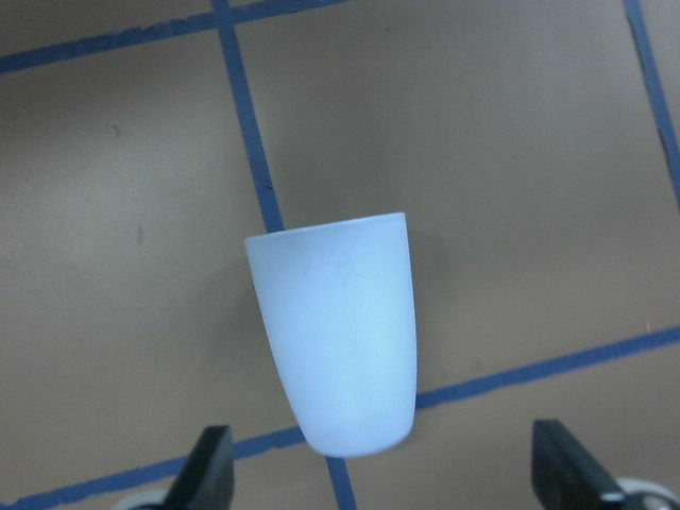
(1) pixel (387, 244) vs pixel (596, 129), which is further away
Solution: pixel (596, 129)
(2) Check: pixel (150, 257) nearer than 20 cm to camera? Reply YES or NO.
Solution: NO
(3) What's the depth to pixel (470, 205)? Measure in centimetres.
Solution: 28.1
